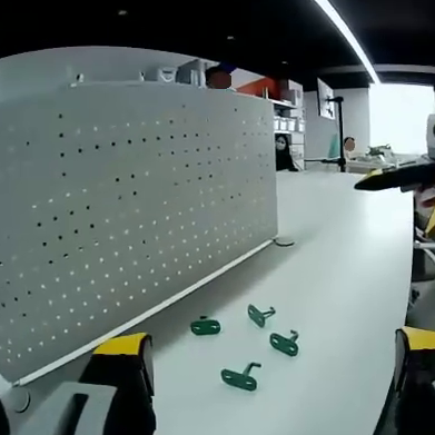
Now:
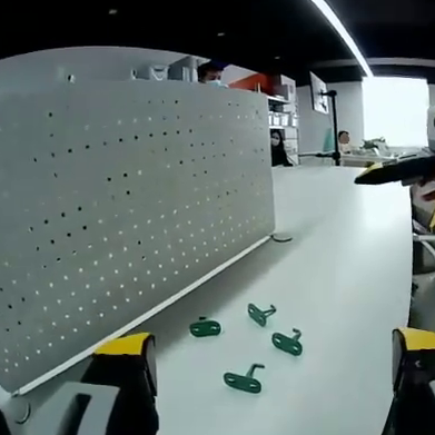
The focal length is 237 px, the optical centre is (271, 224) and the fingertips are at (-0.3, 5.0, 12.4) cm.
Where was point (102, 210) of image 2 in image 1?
[109, 210]
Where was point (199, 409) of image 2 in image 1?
[196, 405]
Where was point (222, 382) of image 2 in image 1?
[219, 378]
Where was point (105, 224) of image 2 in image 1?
[111, 223]
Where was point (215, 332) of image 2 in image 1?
[215, 330]
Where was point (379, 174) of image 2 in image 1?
[379, 180]
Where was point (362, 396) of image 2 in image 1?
[356, 397]
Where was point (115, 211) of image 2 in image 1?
[121, 211]
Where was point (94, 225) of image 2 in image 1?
[100, 224]
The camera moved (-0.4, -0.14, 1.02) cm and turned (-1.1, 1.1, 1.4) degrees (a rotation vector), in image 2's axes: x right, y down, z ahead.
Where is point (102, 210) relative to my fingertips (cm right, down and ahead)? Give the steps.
In image 1: (109, 210)
Lens distortion: too large to triangulate
Estimated depth: about 25.7 cm
Right of the camera: about -22.6 cm
Down from the camera: about -1.9 cm
Offset = (right, down, depth) - fingertips = (-22.6, -1.9, 25.7) - (-0.3, 5.0, 12.4) = (-22.3, -6.9, 13.3) cm
Would closing now pinch that exact spot? no
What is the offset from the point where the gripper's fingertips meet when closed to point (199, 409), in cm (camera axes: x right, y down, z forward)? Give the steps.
In image 1: (196, 405)
Lens distortion: too large to triangulate
Estimated depth: about 19.0 cm
Right of the camera: about -7.9 cm
Down from the camera: about 20.2 cm
Offset = (right, down, depth) - fingertips = (-7.9, 20.2, 19.0) - (-0.3, 5.0, 12.4) = (-7.6, 15.2, 6.6) cm
Would closing now pinch that exact spot? no
